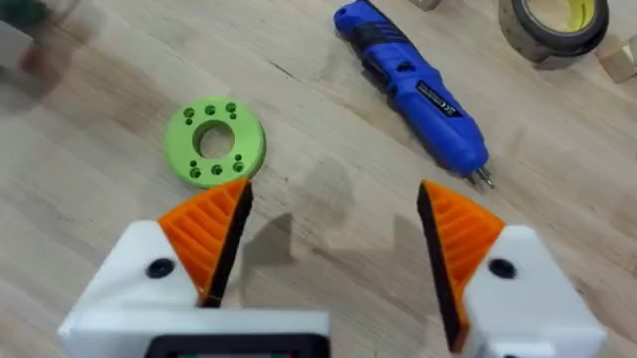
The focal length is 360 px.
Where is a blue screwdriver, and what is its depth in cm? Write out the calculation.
Pixel: (413, 85)
Endpoints: (397, 111), (441, 78)
Apparent size = sqrt((441 - 397)^2 + (111 - 78)^2) = 55 px
True size ≈ 5.0 cm
Depth = focal length * true size / apparent size = 360 * 5.0 / 55 = 32.7 cm
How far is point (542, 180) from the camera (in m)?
0.370
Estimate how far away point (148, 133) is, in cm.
35.0
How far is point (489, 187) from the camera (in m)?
0.365
